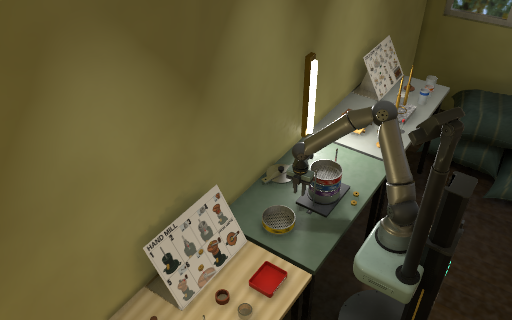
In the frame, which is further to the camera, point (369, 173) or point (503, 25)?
point (503, 25)

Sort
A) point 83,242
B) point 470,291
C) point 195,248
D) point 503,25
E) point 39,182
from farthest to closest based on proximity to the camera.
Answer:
point 503,25, point 470,291, point 195,248, point 83,242, point 39,182

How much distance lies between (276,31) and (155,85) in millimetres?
723

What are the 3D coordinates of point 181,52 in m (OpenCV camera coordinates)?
(-0.252, -0.363, 1.505)

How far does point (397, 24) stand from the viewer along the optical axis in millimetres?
3310

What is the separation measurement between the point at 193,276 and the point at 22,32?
1.079m

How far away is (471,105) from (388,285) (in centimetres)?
219.2

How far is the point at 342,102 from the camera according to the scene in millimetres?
2875

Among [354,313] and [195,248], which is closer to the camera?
[195,248]

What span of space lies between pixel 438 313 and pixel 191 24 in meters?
2.069

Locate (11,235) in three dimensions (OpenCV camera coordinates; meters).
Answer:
(-0.664, 0.205, 1.209)

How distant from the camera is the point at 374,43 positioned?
304.4cm

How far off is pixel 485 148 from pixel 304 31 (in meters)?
1.948

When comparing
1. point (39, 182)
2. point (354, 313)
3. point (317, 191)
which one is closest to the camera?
point (39, 182)

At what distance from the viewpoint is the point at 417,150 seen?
3.558m

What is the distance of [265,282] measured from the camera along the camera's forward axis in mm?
1795

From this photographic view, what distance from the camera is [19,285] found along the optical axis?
1290 mm

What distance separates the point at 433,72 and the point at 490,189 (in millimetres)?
1308

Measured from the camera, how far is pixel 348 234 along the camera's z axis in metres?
2.971

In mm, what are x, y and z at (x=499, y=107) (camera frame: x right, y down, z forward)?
(1809, -390, 3309)

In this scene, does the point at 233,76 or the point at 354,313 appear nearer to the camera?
the point at 233,76

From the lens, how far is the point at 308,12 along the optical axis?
213.1 cm

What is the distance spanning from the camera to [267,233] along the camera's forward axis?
2006 mm
